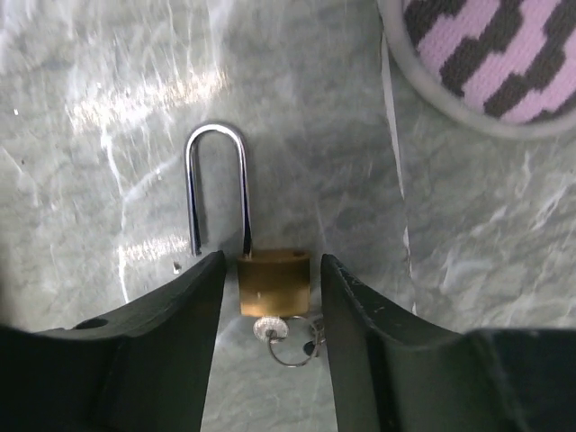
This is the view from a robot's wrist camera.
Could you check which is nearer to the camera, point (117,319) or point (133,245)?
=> point (117,319)
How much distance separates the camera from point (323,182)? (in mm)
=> 143
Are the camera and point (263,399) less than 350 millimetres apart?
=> Yes.
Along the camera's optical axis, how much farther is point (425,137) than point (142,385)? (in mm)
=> 72
